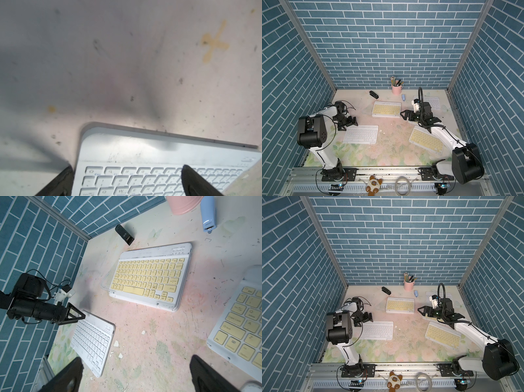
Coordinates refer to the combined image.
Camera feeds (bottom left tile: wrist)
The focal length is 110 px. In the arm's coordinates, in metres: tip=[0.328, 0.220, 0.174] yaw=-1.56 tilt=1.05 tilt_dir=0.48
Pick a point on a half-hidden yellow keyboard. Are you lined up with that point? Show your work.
Half-hidden yellow keyboard: pixel (255, 323)
Spot straight below the gripper: (186, 355)
Error right in the picture ≈ 0.107 m
Error up in the picture ≈ 0.043 m
Picture right, in the arm's axes = (cos(yaw), sin(yaw)) = (cos(-1.56), sin(-1.56)) = (0.011, -1.000)
Picture up, in the arm's axes = (-sin(yaw), cos(yaw)) = (1.000, 0.011)
Move = error right × picture right + error up × picture up = 0.107 × (0.011, -1.000) + 0.043 × (1.000, 0.011) = (0.044, -0.107) m
Goal = tip + move = (0.328, 0.220) + (0.044, -0.107) = (0.372, 0.113) m
Length of the move = √(0.044² + (-0.107)²) = 0.116 m
Lined up (within 0.02 m)? 0.116 ≥ 0.02, so no
